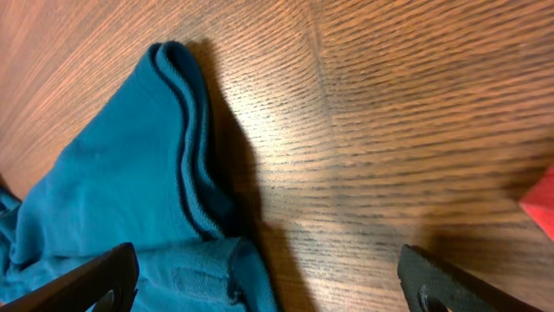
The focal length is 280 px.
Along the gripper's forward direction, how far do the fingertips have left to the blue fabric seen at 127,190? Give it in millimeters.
Close to 94 millimeters.
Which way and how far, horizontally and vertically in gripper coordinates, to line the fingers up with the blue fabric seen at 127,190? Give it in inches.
It's 4.0 inches left and 1.2 inches down.
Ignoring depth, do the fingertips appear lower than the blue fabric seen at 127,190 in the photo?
Yes.
